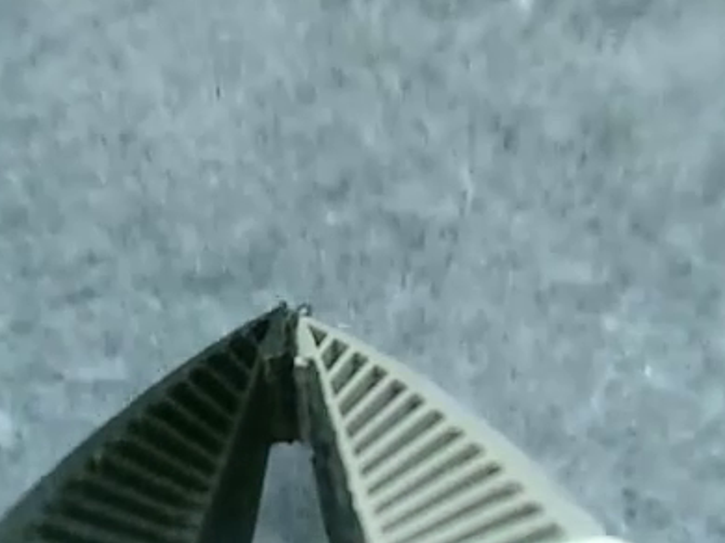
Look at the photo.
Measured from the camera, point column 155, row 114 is 5.4 in away.
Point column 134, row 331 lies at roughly 5.4 in from the camera.
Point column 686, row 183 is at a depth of 5.1 in.
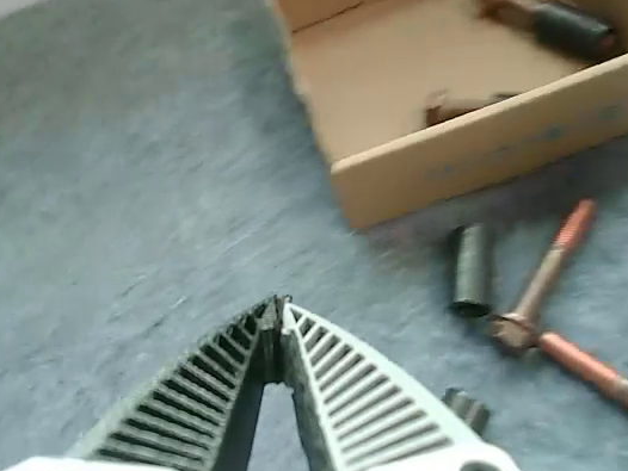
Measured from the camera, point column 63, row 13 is 16.0 in away.
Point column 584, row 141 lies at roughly 9.3 in from the camera.
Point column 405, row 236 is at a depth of 9.7 in.
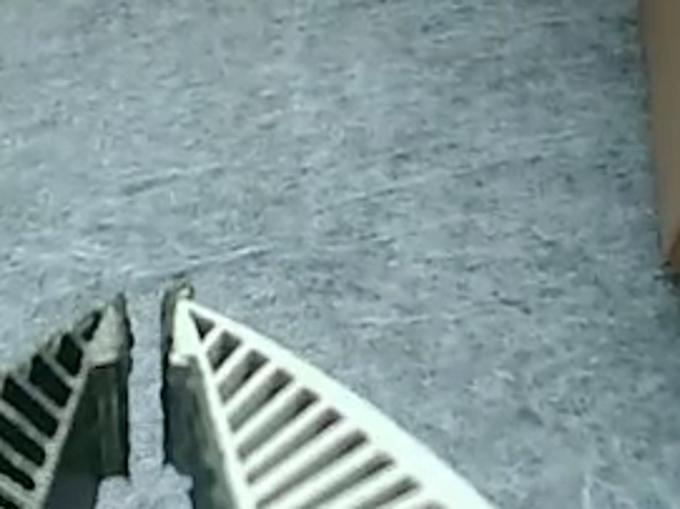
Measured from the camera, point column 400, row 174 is 10.4 in away.
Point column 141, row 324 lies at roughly 9.6 in from the camera.
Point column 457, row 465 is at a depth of 8.9 in.
